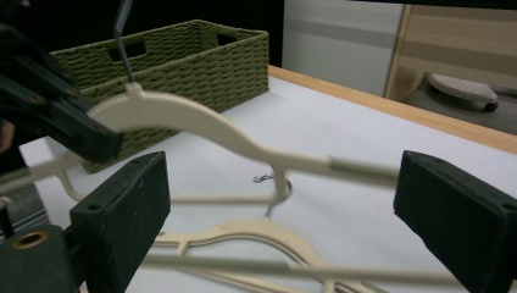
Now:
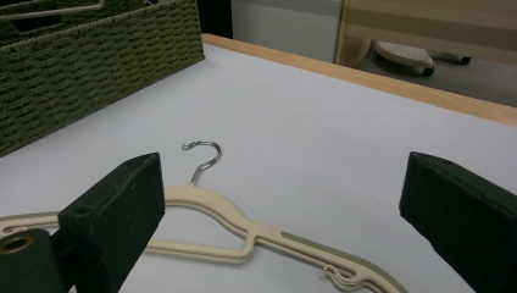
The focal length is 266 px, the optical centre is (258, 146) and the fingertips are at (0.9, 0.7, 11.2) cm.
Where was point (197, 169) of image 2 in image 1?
[270, 204]
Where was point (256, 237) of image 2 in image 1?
[335, 283]
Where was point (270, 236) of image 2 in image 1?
[349, 284]
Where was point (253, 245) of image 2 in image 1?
[332, 292]
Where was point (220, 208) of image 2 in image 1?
[295, 246]
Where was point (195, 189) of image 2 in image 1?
[271, 225]
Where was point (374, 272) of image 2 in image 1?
out of view
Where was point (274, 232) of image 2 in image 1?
[354, 281]
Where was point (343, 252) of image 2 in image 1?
out of view
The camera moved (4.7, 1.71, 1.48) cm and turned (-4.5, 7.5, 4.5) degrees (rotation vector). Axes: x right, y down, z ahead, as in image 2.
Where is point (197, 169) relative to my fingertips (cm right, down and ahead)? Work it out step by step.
Match in image 1: (270, 204)
Lens distortion: small
With the camera's turn undone = (270, 204) rotated by (4.5, -7.5, -4.5) degrees = (239, 183)
Parallax in x = 239 − 197 = 42 px
Pixels from centre = 239 − 258 = -19 px
Depth = (focal length × move right − pixels from centre × move ahead) / parallax = (266 × 4.7 − (-19) × 1.48) / 42 = (1250.2 − (-28.12)) / 42 = 1278.32 / 42 = 30.4 cm
Right of the camera = (x − centre x) × depth / focal length = (197 − 258) × 30.4 / 266 = -7.0 cm
Down from the camera = (y − centre y) × depth / focal length = (169 − 146) × 30.4 / 266 = 2.6 cm
From the fingertips = (right, down, depth) − fingertips = (-7.0, 2.6, 30.4) − (0.9, 0.7, 11.2) = (-7.9, 1.9, 19.2) cm
Would the fingertips close on that exact spot? no
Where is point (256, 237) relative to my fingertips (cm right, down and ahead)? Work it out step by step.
Match in image 1: (335, 283)
Lens distortion: small
With the camera's turn undone = (335, 283) rotated by (4.5, -7.5, -4.5) degrees = (305, 249)
Parallax in x = 305 − 256 = 49 px
Pixels from centre = 305 − 258 = 47 px
Depth = (focal length × move right − pixels from centre × move ahead) / parallax = (266 × 4.7 − 47 × 1.48) / 49 = (1250.2 − 69.56) / 49 = 1180.64 / 49 = 24.1 cm
Right of the camera = (x − centre x) × depth / focal length = (256 − 258) × 24.1 / 266 = -0.2 cm
Down from the camera = (y − centre y) × depth / focal length = (237 − 146) × 24.1 / 266 = 8.2 cm
From the fingertips = (right, down, depth) − fingertips = (-0.2, 8.2, 24.1) − (0.9, 0.7, 11.2) = (-1.1, 7.5, 12.9) cm
Would the fingertips close on that exact spot? no
